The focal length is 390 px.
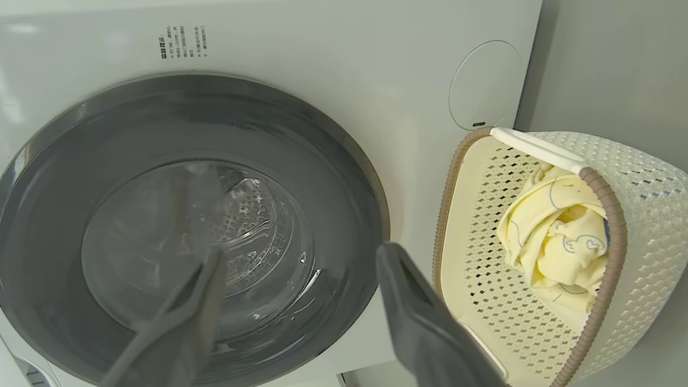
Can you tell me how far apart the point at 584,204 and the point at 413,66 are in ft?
0.737

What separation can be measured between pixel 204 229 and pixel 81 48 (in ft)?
0.825

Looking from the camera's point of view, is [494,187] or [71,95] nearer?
[71,95]

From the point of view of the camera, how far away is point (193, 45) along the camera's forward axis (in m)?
0.364

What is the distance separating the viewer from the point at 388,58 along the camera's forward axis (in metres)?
0.439

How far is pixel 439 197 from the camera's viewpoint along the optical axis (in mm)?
553

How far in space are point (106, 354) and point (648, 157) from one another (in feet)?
2.135

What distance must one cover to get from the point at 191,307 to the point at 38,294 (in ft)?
1.536

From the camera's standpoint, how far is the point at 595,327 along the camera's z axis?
35.3cm

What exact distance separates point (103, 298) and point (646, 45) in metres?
0.664

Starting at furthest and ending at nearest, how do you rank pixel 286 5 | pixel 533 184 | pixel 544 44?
pixel 544 44
pixel 533 184
pixel 286 5

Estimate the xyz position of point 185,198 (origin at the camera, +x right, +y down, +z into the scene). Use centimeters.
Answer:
(-19.6, 0.6, 46.7)

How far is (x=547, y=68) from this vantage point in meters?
0.523

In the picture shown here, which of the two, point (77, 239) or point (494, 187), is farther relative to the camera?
point (494, 187)

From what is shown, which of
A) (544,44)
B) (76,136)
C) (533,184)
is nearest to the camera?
(76,136)

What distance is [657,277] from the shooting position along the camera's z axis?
0.357 meters

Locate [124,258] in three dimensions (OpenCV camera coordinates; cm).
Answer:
(-27.5, 8.3, 46.4)

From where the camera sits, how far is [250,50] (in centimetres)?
38.3

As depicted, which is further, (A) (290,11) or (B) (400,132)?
(B) (400,132)

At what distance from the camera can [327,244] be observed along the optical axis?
50.2 centimetres

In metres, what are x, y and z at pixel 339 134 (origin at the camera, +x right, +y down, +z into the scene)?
(-0.005, -0.061, 0.414)

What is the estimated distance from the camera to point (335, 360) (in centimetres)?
63.7

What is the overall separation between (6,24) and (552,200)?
1.743 feet
